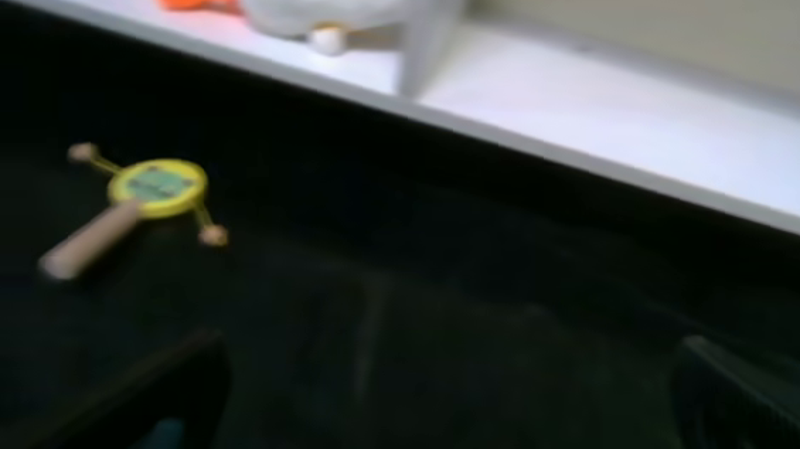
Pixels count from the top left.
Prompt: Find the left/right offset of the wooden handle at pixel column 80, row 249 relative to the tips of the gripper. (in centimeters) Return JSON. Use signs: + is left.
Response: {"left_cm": 20.1}

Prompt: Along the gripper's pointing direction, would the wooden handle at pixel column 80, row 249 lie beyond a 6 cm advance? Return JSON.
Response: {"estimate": true}

